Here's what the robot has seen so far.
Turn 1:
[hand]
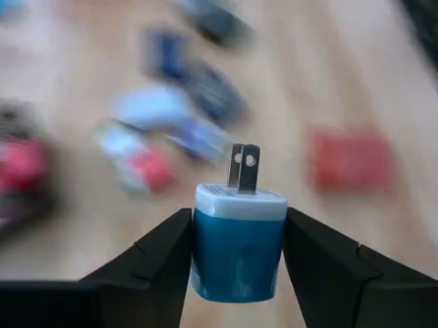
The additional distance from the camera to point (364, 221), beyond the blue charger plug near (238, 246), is 149 millimetres.
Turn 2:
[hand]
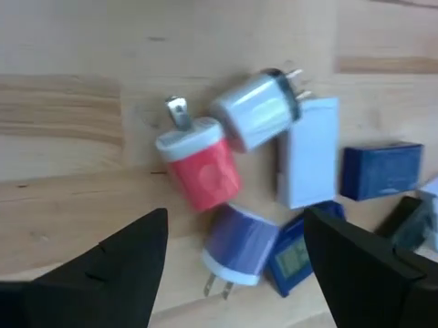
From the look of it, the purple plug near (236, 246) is 146 millimetres from the camera.
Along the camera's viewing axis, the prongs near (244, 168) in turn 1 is 100 millimetres out.
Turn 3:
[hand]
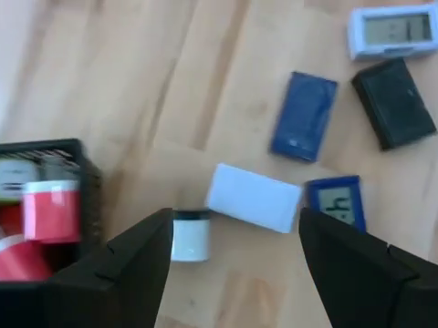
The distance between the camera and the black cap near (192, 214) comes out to 199 millimetres.
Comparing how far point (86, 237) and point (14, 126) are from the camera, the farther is point (14, 126).
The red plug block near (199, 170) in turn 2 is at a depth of 126 millimetres.
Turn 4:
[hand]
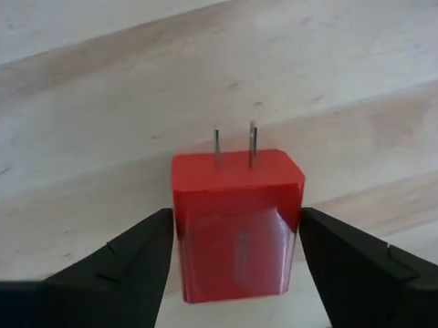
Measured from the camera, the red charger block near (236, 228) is 101 millimetres away.
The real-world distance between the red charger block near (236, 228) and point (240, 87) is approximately 50 millimetres.
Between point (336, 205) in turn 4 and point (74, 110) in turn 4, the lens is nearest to point (74, 110) in turn 4.
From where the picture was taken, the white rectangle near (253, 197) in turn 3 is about 209 millimetres away.
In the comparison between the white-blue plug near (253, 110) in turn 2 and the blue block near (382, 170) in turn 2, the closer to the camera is the white-blue plug.
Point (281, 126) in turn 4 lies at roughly 117 millimetres from the camera.
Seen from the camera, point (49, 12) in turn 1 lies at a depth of 401 millimetres.
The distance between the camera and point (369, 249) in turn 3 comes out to 72 millimetres.
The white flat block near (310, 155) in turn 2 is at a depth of 168 millimetres.
